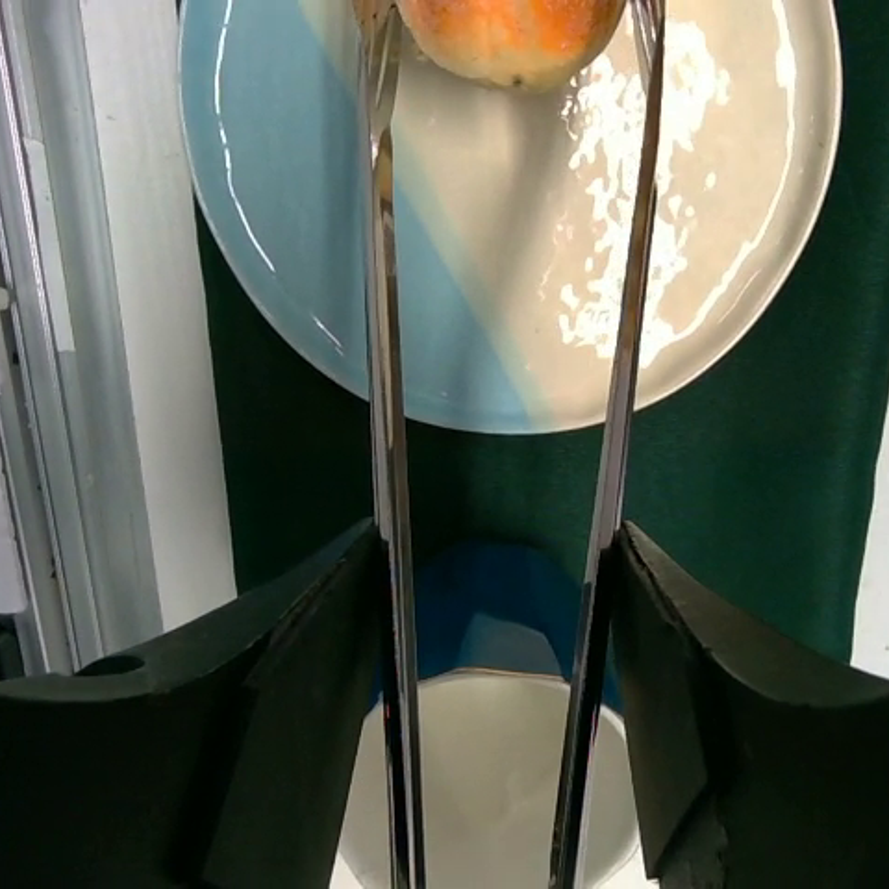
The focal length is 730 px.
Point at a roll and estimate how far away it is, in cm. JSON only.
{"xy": [500, 34], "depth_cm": 17.5}
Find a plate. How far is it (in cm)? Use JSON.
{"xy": [712, 223], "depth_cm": 24.6}
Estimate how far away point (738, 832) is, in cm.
6.5
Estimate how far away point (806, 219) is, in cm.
24.2
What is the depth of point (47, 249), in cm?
25.4
